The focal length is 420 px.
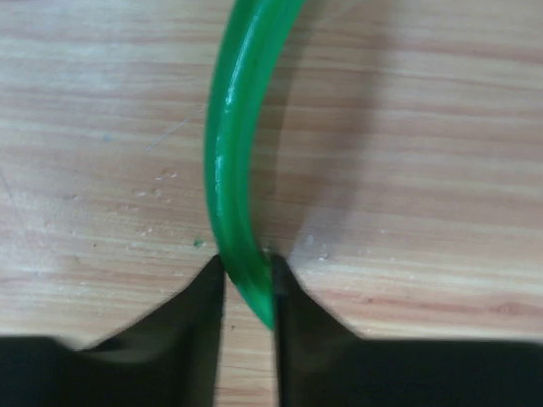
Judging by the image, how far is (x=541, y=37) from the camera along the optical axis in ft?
0.32

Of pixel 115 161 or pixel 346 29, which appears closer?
pixel 346 29

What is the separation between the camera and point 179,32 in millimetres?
97

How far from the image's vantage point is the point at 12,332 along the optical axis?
7.40 inches

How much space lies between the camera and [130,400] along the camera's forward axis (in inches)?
1.98

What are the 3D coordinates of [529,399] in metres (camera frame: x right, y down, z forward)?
(0.019, 0.015, 0.031)

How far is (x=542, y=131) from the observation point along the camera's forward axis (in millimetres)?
114

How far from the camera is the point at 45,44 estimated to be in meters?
0.10

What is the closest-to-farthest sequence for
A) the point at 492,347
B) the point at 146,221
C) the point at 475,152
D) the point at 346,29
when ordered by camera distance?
the point at 492,347, the point at 346,29, the point at 475,152, the point at 146,221

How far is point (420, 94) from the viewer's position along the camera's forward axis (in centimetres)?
10.7

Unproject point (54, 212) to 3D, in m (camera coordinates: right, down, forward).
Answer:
(-0.071, 0.003, 0.136)

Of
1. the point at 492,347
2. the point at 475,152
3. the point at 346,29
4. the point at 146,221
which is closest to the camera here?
the point at 492,347

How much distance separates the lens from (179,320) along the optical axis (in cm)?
8.5

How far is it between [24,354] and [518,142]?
12.4 cm

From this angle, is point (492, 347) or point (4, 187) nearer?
point (492, 347)

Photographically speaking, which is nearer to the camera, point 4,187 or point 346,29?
point 346,29

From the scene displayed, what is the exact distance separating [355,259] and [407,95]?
0.209 ft

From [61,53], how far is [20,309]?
0.402 ft

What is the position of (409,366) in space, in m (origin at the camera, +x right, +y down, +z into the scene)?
(0.011, 0.013, 0.032)

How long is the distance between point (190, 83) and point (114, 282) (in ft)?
0.30

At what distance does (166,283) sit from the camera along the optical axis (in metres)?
0.16

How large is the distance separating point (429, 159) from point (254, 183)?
0.05 metres

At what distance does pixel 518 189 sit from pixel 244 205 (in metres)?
0.08
